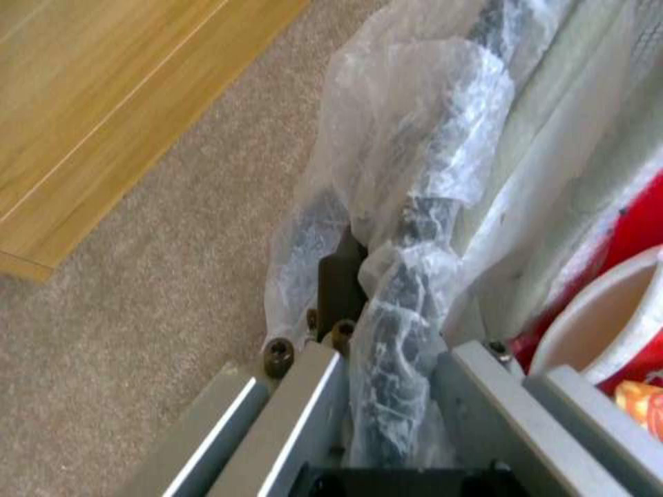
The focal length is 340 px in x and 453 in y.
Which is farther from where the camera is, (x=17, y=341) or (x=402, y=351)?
(x=17, y=341)

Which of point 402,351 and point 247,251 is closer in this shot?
point 402,351

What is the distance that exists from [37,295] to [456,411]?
0.462 meters

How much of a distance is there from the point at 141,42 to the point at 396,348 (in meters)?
0.355

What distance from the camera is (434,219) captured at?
9.7 centimetres

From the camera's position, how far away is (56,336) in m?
0.368

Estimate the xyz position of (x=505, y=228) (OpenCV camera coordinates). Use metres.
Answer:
(0.067, -0.006, 0.128)

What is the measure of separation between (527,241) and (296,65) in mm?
381

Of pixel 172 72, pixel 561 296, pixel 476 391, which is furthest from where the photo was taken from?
pixel 172 72

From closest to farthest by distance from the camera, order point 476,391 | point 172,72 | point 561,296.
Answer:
point 476,391
point 561,296
point 172,72

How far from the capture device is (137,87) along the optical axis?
0.340 meters

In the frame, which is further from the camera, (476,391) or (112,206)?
(112,206)

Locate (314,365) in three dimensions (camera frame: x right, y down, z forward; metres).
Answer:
(-0.004, 0.023, 0.089)

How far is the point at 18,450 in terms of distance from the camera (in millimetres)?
346

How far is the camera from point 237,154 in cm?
41.6

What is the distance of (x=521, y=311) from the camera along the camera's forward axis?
5.87 inches

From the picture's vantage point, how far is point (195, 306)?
0.380m

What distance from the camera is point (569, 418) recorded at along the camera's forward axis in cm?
7.3

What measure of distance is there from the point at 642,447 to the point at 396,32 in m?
0.119

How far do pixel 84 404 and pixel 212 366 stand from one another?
13.7 cm

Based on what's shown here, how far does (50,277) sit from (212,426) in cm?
42.4

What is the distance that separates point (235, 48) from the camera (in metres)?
0.409

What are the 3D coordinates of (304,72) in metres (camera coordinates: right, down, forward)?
(-0.033, -0.178, 0.443)
